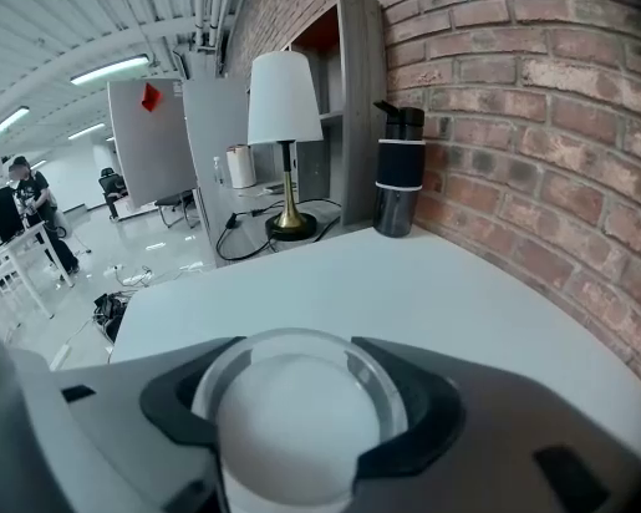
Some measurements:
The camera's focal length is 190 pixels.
Between the point at (147, 300) and the point at (448, 148), which is nearer the lens? The point at (147, 300) is closer to the camera.
Distance from camera: which is greater, the point at (152, 274) or the point at (381, 160)? The point at (152, 274), by depth.
If I drew a straight line from the point at (152, 274) to the point at (466, 163), how long would it be? They're about 215.7cm apart.
which is nearer, the point at (342, 158) or the point at (466, 163) Closer: the point at (466, 163)
For this image, determine the depth of the point at (430, 300). Close to 24.3cm.
Can you measure the point at (430, 300) to the point at (381, 160)? 26.3cm
What is the Euclidean distance between the point at (448, 148) and the point at (342, 158)? Close to 22.9cm.
